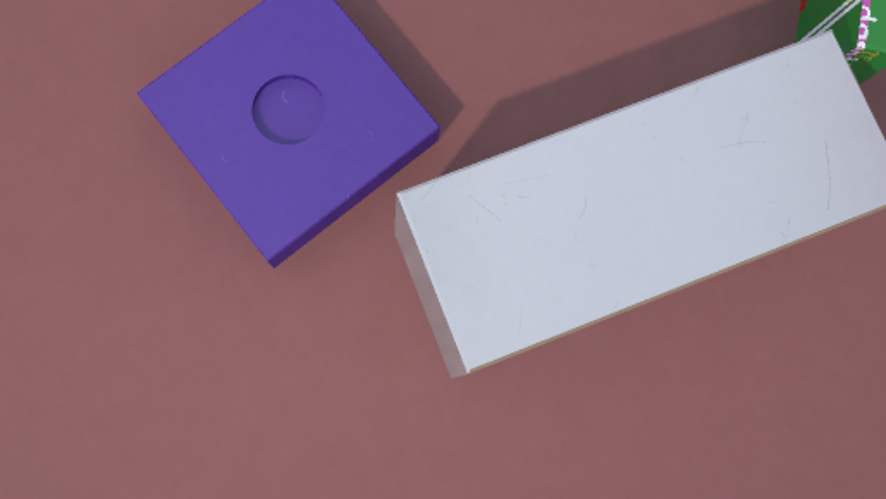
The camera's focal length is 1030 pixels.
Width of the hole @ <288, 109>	2.0 cm
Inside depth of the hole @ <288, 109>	0.4 cm
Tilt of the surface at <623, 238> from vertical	90°
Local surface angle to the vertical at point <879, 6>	90°
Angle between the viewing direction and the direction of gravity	9°
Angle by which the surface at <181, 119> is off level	0°
